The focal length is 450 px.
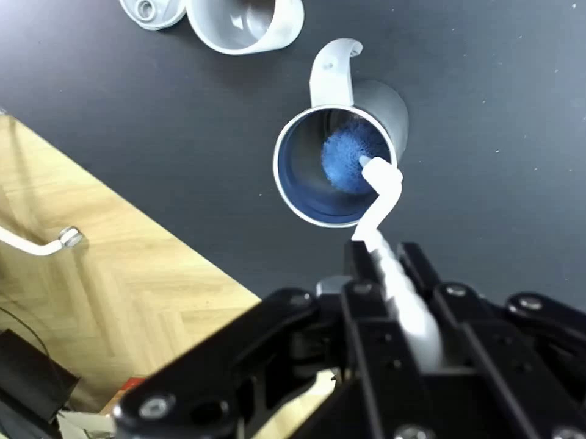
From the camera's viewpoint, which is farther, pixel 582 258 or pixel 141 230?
pixel 141 230

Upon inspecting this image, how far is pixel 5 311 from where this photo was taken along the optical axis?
182.0 centimetres

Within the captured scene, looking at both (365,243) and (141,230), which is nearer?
(365,243)

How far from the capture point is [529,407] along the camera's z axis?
0.245ft

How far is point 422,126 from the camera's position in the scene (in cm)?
50.1

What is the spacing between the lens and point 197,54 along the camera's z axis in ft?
1.757

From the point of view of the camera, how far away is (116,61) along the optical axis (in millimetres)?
563

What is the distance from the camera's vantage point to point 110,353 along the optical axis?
1.766 meters

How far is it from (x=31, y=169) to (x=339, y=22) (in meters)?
1.437

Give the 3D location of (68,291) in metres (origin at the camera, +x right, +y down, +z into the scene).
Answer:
(-0.843, 0.273, 1.706)

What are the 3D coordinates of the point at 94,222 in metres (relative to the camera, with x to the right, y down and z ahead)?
(-0.690, 0.012, 1.574)

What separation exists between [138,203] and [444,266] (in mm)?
415

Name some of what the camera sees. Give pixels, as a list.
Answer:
- flask [394,116]

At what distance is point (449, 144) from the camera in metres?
0.500

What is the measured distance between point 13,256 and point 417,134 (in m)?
1.716

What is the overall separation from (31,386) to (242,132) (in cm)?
170.1

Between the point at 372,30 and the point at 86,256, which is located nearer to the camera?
the point at 372,30

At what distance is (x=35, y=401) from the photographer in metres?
1.751
